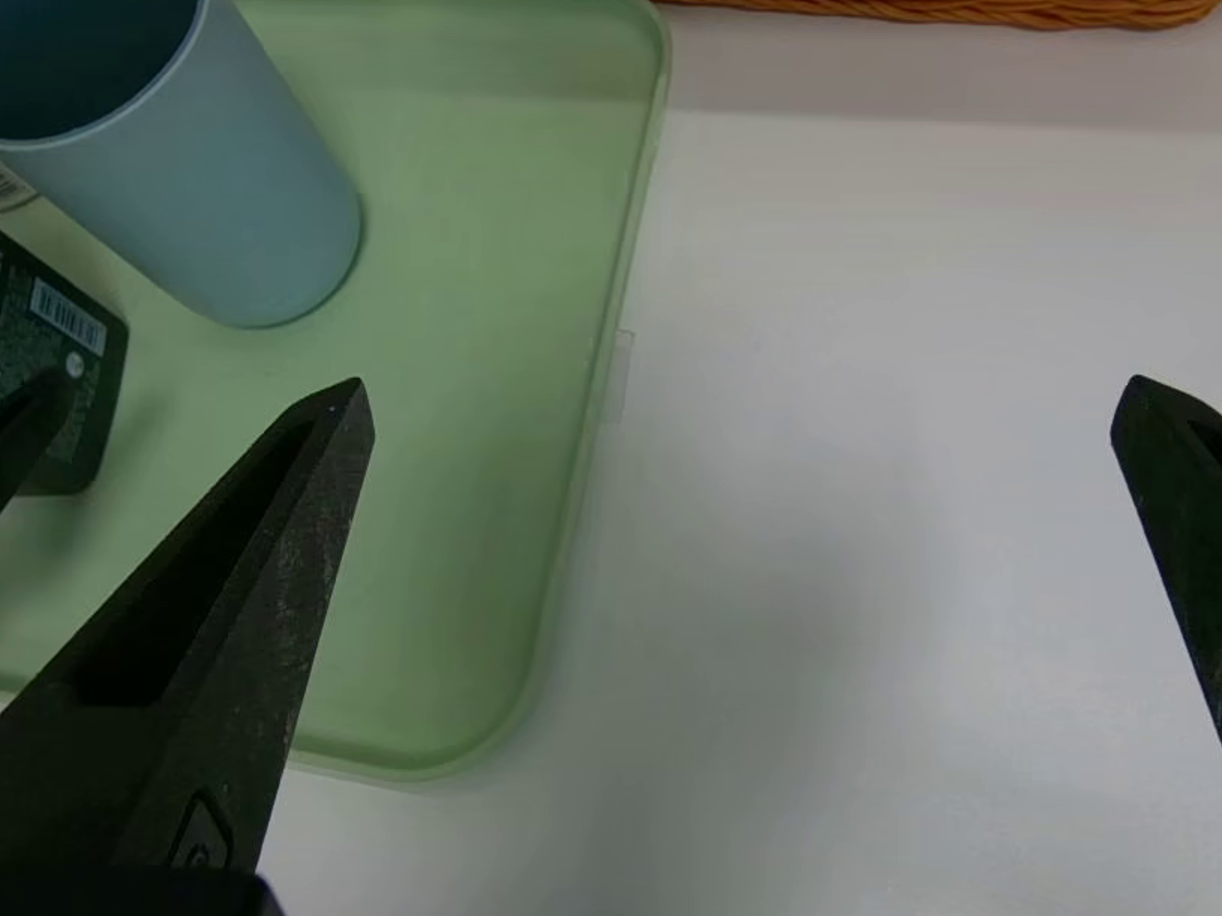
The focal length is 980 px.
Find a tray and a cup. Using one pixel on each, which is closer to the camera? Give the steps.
Tray: pixel (477, 83), depth ≈ 34.3 cm
Cup: pixel (104, 80), depth ≈ 27.5 cm
Comparison: 27.5 < 34.3
Closer to the camera: cup
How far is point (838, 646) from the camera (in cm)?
26.1
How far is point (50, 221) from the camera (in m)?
0.348
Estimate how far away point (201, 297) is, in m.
0.294
